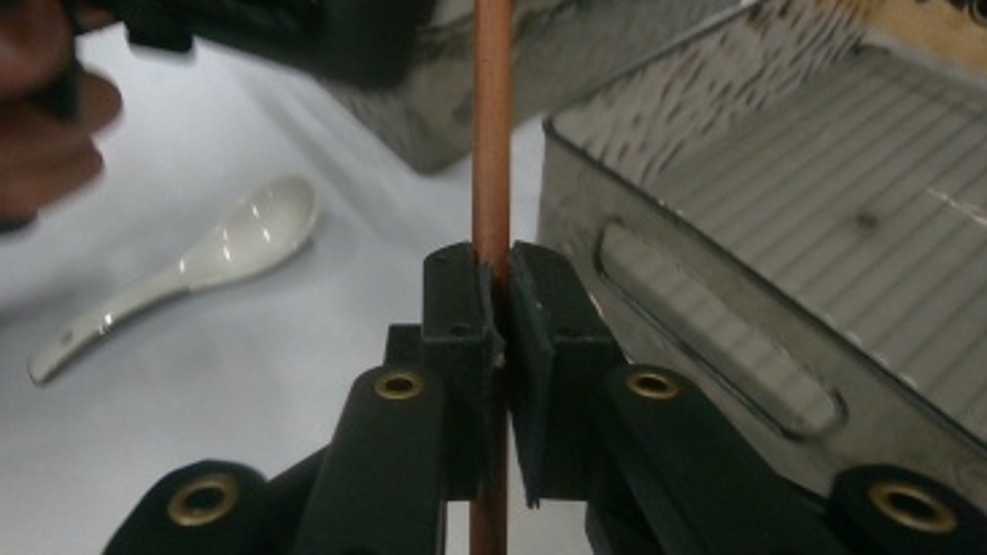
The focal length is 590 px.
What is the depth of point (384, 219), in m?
0.274
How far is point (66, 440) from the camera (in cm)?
21.7
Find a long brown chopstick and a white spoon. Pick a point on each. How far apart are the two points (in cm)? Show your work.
Long brown chopstick: pixel (489, 103), depth: about 9.8 cm
White spoon: pixel (200, 270), depth: about 25.1 cm
Gap in the image plane: about 11.3 cm
Depth gap = 25.1 - 9.8 = 15.3 cm
Straight-line distance = sqrt(gap in the image plane^2 + depth gap^2) = sqrt(11.3^2 + 15.3^2) = 19.0 cm
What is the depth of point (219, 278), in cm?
24.9
